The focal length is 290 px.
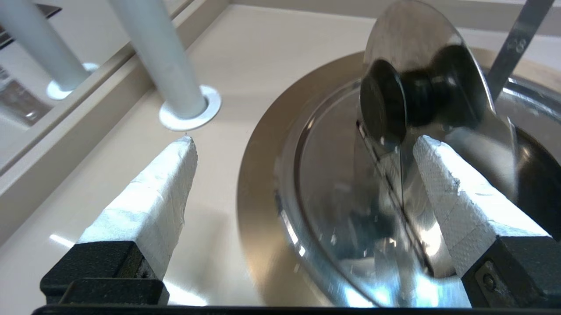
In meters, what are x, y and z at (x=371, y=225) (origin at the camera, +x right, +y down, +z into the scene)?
(0.056, 0.040, 0.178)

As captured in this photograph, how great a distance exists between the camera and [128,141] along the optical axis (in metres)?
0.25

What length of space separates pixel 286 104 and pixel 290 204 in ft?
0.30

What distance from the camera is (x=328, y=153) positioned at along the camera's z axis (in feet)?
0.70

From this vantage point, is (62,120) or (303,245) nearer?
(303,245)

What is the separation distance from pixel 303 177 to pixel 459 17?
0.860 ft

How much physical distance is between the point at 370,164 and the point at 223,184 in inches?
4.27

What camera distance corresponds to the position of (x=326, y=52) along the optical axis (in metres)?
0.29

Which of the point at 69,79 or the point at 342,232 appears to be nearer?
the point at 342,232

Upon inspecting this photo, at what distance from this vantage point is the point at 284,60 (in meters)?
0.29

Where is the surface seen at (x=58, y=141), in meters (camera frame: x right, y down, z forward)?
(-0.183, -0.016, 0.230)

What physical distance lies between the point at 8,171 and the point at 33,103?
111 mm

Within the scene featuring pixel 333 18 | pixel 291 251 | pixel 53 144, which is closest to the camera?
pixel 291 251

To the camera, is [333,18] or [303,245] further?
[333,18]

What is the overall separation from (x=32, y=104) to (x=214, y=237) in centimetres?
26.2

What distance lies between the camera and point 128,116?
0.27m

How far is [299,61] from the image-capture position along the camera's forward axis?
0.29m

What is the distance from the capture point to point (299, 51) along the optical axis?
0.983ft

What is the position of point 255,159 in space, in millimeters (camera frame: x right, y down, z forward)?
(-19, -1, 213)

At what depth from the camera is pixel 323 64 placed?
0.28m

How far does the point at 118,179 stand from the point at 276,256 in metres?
0.15

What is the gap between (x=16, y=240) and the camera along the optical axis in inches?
8.04

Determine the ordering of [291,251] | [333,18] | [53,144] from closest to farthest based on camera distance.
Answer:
[291,251]
[53,144]
[333,18]
